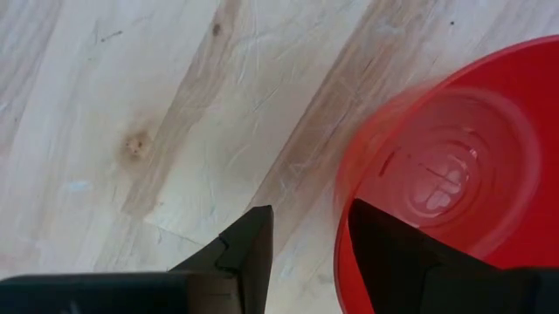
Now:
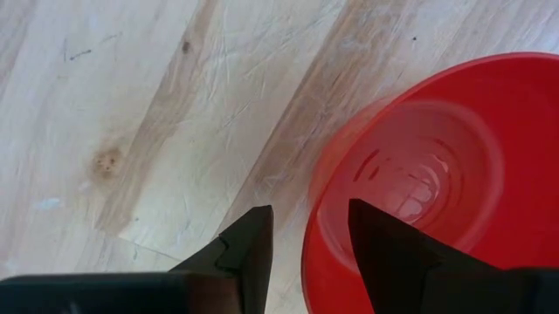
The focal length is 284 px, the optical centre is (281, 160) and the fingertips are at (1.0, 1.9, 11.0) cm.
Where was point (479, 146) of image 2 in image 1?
[515, 137]
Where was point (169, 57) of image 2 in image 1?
[198, 39]
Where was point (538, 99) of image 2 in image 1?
out of view
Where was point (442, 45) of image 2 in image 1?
[481, 30]
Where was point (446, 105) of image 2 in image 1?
[483, 94]
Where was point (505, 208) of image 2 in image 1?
[539, 204]
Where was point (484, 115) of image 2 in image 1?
[523, 104]
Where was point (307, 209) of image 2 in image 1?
[333, 198]
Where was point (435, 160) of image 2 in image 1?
[467, 153]
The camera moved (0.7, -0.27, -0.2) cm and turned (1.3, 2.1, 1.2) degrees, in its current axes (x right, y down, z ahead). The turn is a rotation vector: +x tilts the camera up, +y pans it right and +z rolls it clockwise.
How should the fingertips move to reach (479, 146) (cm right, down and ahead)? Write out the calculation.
In image 1: (515, 137)
Lens distortion: small
Corrected for the turn = (515, 137) rotated by (-1.3, -2.1, -1.2) degrees = (497, 139)
Shift in x = 497 - 479 = 18 px
Pixels from centre = 497 - 281 = 216 px
Depth = (focal length * move right - pixels from centre * move ahead) / shift = (284 * 0.7 - 216 * (-0.2)) / 18 = (198.8 - (-43.2)) / 18 = 242 / 18 = 13.4 cm
Right of the camera = (x - centre x) * depth / focal length = (479 - 281) * 13.4 / 284 = 9.3 cm
Down from the camera = (y - centre y) * depth / focal length = (146 - 160) * 13.4 / 284 = -0.7 cm
Offset = (right, down, depth) - fingertips = (9.3, -0.7, 13.4) - (1.0, 1.9, 11.0) = (8.3, -2.6, 2.4) cm
Between the fingers? no
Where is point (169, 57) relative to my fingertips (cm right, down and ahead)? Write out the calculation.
In image 1: (198, 39)
Lens distortion: small
Corrected for the turn = (198, 39) rotated by (-1.3, -2.1, -1.2) degrees = (185, 47)
Shift in x = 185 - 169 = 16 px
Pixels from centre = 185 - 281 = -96 px
Depth = (focal length * move right - pixels from centre * move ahead) / shift = (284 * 0.7 - (-96) * (-0.2)) / 16 = (198.8 - 19.2) / 16 = 179.6 / 16 = 11.2 cm
Right of the camera = (x - centre x) * depth / focal length = (169 - 281) * 11.2 / 284 = -4.4 cm
Down from the camera = (y - centre y) * depth / focal length = (57 - 160) * 11.2 / 284 = -4.1 cm
Offset = (right, down, depth) - fingertips = (-4.4, -4.1, 11.2) - (1.0, 1.9, 11.0) = (-5.4, -6.0, 0.2) cm
Between the fingers? no
